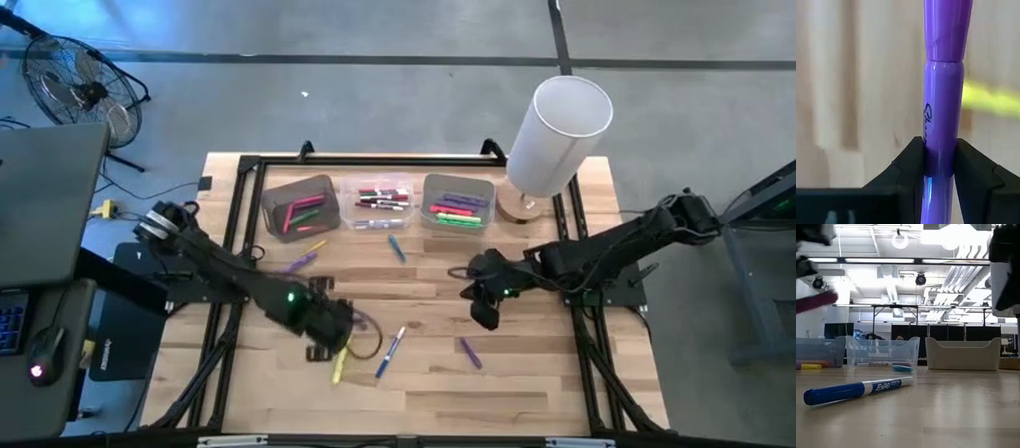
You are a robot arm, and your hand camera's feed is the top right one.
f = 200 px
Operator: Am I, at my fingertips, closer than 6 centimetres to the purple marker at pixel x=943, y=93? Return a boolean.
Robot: true
